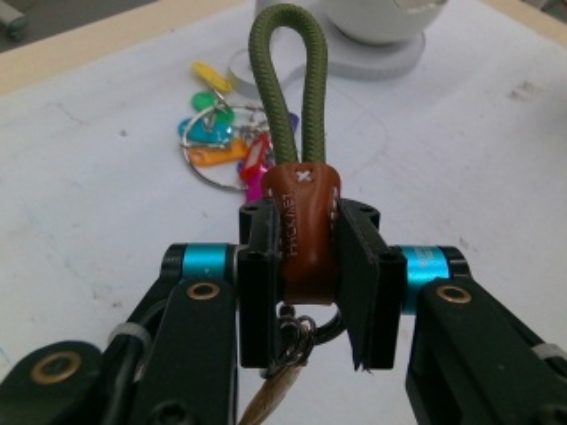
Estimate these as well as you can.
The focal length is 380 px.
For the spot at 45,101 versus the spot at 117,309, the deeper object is the spot at 45,101.
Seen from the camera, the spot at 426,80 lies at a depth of 41.5cm.
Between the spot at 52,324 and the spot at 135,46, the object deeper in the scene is the spot at 135,46.
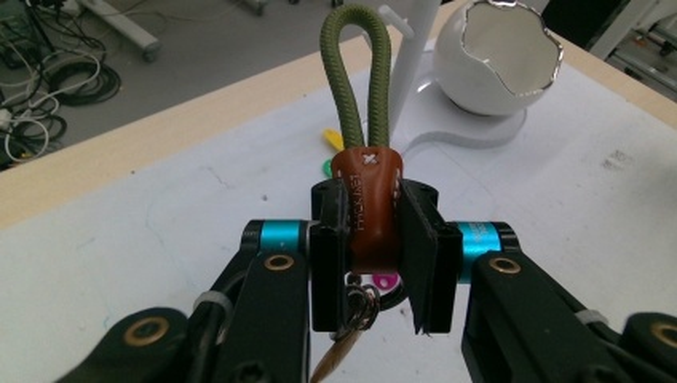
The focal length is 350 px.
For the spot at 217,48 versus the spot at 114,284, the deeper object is the spot at 217,48.
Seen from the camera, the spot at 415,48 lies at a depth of 27.2cm.
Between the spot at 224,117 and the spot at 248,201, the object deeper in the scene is the spot at 224,117.
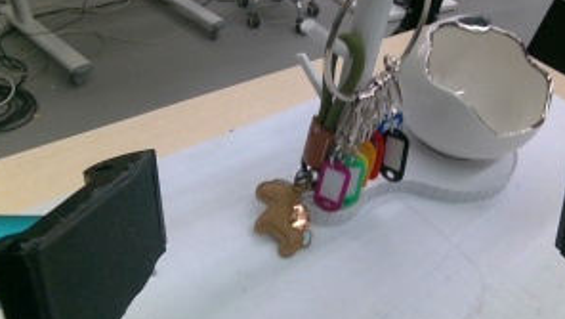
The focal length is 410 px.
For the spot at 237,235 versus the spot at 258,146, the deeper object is the spot at 258,146.
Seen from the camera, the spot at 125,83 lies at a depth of 143.7cm.
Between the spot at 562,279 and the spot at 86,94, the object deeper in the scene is the spot at 86,94.
